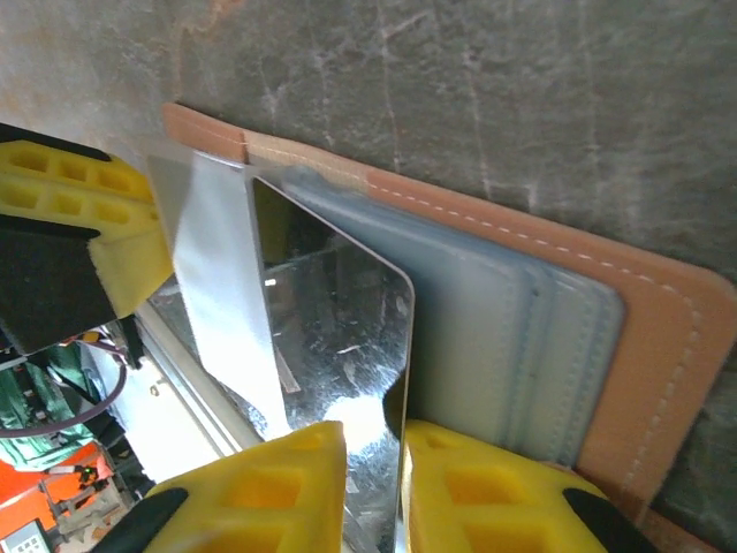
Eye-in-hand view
Operator: The card holder @ [650, 346] closer than the glossy card @ [333, 334]? (yes/no)
Robot: yes
Operator: Point [518, 395] closer than point [355, 354]? (yes/no)
Robot: yes
Operator: Point [460, 101] closer than point [66, 194]? (yes/no)
Robot: yes
Operator: Point [411, 483] closer than point [184, 271]? (yes/no)
Robot: yes
Operator: What is the distance between the camera and point [401, 513]? Use cm. Just the number.
Robot: 10.5
